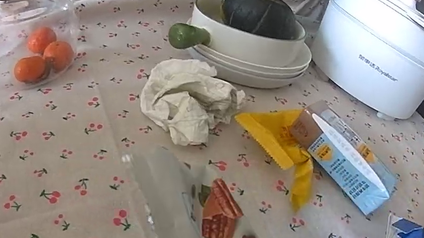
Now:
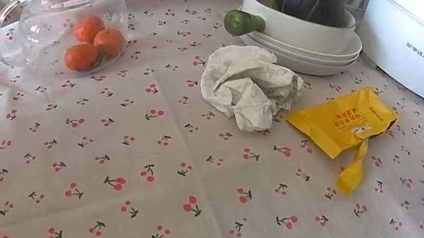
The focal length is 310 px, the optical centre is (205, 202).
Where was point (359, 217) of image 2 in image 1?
[295, 231]
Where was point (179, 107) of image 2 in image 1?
[118, 121]
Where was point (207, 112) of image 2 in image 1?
[145, 126]
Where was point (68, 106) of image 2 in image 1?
[13, 119]
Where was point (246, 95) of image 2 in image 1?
[183, 110]
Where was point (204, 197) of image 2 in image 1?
[134, 210]
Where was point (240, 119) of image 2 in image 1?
[175, 133]
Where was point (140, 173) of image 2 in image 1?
[74, 187]
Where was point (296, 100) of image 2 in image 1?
[237, 114]
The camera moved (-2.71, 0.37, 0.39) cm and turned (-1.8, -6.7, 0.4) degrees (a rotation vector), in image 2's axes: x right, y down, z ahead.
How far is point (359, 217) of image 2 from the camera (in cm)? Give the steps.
In image 1: (295, 231)
Lens distortion: too large to triangulate
Depth ~ 25.1 cm
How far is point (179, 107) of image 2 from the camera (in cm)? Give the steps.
In image 1: (118, 121)
Lens distortion: too large to triangulate
Depth ~ 29.8 cm
